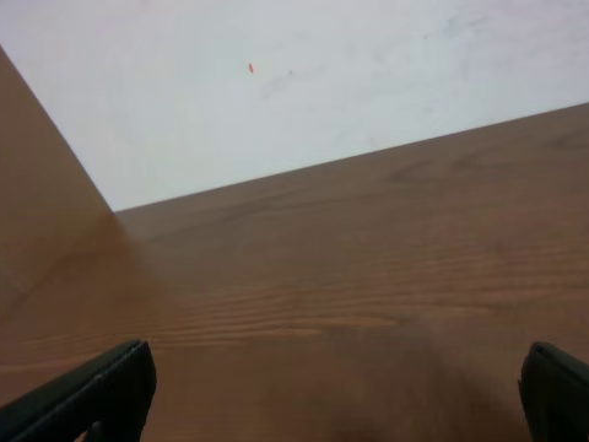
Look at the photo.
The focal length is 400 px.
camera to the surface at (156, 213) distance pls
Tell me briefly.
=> 70.2 centimetres.
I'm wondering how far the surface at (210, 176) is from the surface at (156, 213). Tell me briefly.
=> 11.1 centimetres
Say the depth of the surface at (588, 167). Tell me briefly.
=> About 39.4 centimetres from the camera.
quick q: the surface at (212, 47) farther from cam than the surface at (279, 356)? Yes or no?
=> Yes
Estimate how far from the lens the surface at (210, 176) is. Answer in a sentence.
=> The depth is 69.2 centimetres.
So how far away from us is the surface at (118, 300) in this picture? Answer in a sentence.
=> I'd say 50.1 centimetres.
